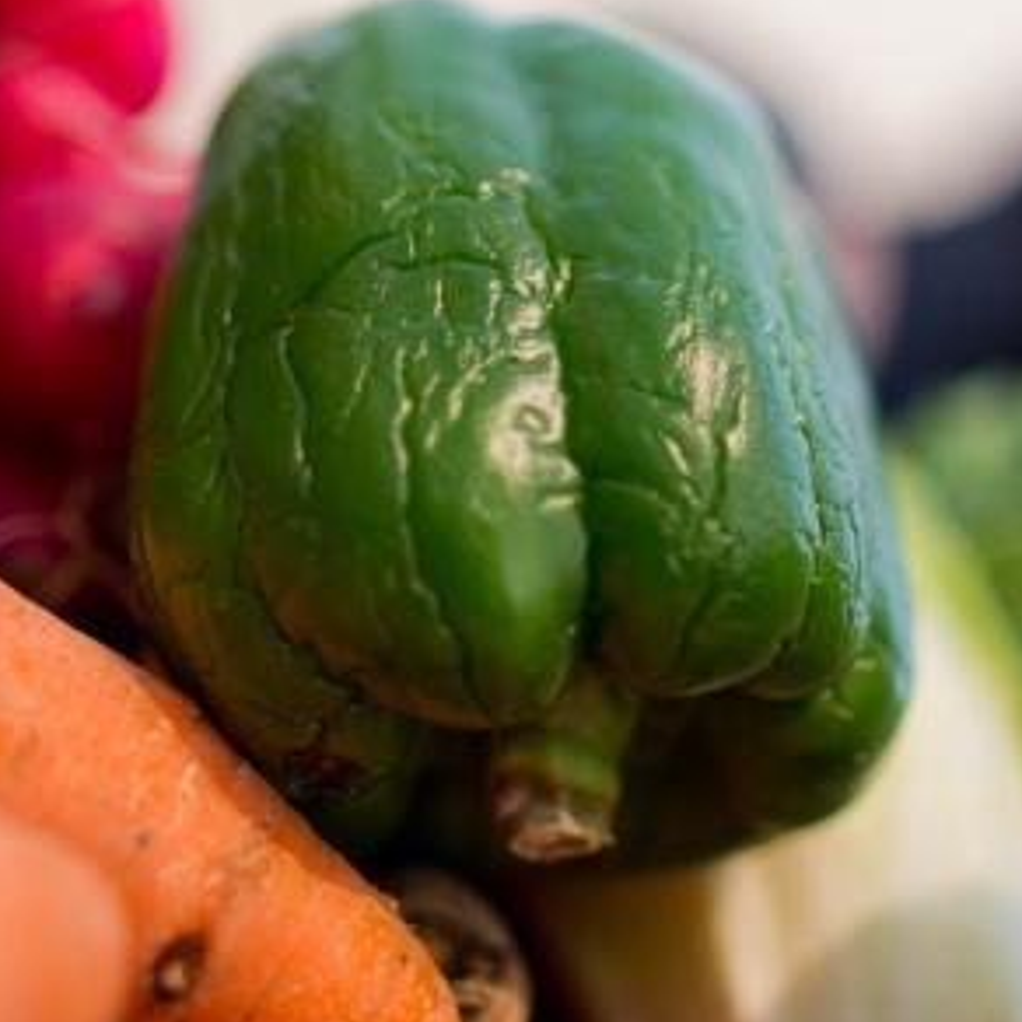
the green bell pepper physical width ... 8.6cm
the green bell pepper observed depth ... 26.3cm
